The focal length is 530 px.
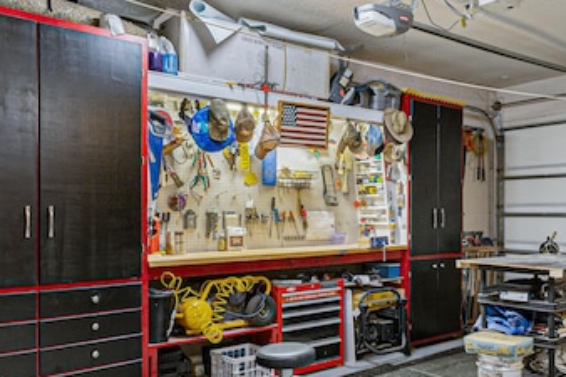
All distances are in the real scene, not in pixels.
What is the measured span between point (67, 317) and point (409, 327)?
2.97 metres

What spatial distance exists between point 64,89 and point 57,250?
97cm

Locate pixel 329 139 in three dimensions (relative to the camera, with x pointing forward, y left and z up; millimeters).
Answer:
(5088, -460, 462)

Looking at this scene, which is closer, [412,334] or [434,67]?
[412,334]

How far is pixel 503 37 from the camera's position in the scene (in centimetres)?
483

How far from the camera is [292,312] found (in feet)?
14.0

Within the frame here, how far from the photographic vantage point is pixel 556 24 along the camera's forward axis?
444cm

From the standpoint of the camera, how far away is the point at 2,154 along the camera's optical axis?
127 inches

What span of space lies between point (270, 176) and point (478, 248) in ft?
9.55

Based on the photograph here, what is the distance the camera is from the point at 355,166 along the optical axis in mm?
5367

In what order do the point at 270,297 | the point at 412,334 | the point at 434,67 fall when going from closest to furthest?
the point at 270,297, the point at 412,334, the point at 434,67

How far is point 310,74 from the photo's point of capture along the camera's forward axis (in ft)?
15.5

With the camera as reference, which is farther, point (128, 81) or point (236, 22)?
point (236, 22)

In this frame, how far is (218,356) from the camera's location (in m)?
4.07

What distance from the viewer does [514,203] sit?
653 cm

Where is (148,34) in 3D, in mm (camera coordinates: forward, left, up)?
(3969, 930, 1088)

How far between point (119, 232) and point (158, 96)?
124 cm

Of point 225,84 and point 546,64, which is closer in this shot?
point 225,84

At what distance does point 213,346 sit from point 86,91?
7.01ft

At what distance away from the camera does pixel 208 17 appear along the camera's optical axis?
4.18 m

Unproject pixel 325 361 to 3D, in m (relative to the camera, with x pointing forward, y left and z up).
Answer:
(4.43, -0.37, -1.46)

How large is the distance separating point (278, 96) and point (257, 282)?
1571 mm

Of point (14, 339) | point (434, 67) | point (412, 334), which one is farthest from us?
point (434, 67)
